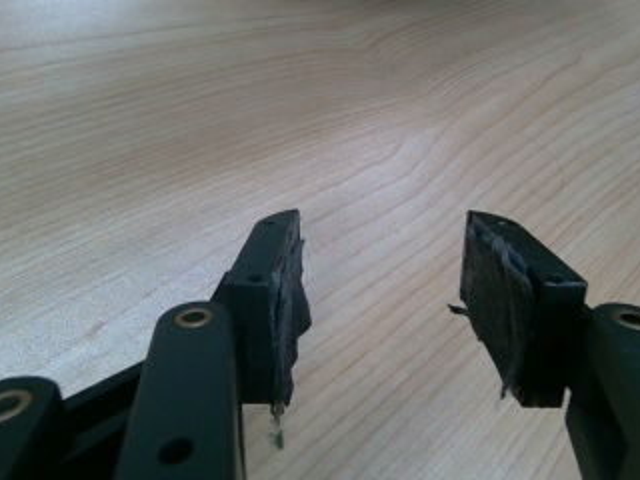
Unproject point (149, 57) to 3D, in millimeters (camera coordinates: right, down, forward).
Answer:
(-62, -66, 160)

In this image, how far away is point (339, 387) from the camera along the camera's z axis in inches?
5.17

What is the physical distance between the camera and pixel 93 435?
0.062m

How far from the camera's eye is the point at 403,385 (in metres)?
0.137

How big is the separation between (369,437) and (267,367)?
2.64 inches

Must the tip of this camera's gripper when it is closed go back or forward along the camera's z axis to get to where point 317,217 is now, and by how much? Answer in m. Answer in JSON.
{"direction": "forward", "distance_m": 0.042}

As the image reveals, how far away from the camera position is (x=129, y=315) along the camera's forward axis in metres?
0.123

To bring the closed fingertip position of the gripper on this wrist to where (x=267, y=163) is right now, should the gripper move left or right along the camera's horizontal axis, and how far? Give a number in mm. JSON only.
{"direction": "left", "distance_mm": 34}

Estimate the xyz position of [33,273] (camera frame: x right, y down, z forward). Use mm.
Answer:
(-77, 9, 120)

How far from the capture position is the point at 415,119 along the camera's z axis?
188 millimetres

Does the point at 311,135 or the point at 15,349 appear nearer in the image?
the point at 15,349

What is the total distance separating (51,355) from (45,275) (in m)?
0.022

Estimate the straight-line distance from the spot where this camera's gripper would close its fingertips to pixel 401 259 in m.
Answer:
0.048

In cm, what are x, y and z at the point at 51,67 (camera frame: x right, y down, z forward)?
(-8.9, -5.7, 14.7)

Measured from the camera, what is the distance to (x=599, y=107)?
0.773 ft

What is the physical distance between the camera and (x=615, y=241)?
0.638ft

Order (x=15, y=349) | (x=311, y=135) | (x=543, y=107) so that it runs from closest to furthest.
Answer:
(x=15, y=349), (x=311, y=135), (x=543, y=107)

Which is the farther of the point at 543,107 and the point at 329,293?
the point at 543,107

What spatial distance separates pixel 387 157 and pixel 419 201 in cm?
2.2

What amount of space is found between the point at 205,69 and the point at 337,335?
4.32 inches

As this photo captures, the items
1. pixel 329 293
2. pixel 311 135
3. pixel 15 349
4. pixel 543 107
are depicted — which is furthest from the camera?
pixel 543 107

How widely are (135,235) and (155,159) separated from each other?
0.091ft

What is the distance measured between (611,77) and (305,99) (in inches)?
8.00

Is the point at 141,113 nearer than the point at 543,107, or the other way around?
the point at 141,113

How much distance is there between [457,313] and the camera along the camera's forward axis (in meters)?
0.154

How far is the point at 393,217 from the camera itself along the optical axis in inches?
6.41

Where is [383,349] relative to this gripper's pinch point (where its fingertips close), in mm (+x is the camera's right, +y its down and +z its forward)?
(5, 33, 29)
